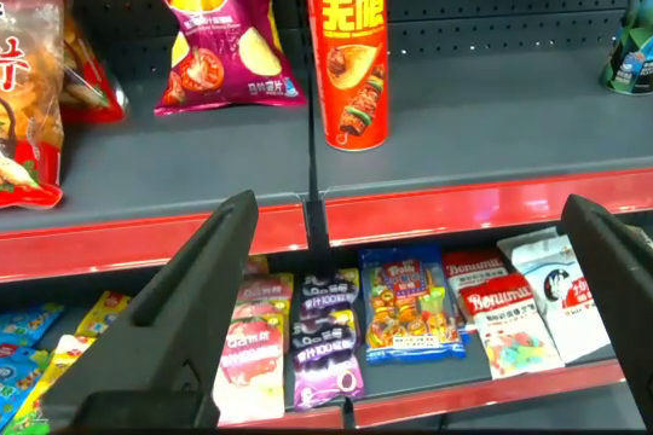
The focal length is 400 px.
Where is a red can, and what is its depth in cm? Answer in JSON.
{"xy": [350, 28], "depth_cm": 31.2}
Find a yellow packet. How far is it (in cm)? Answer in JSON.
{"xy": [110, 306], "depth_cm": 78.3}
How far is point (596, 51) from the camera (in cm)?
57.4
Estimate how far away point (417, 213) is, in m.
0.34
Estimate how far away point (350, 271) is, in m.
0.75
